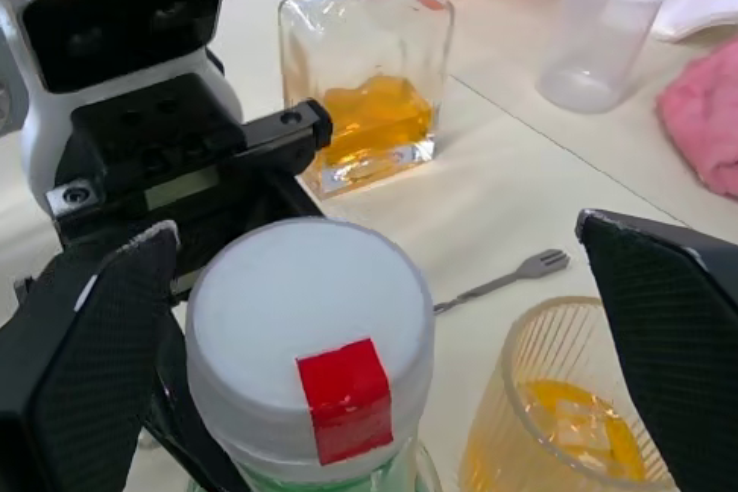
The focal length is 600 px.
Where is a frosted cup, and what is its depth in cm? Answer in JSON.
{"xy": [586, 29], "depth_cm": 42.1}
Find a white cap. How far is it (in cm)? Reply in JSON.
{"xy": [307, 301], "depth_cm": 8.7}
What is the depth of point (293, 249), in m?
0.096
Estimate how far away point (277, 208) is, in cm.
15.9
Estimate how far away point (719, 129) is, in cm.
38.3
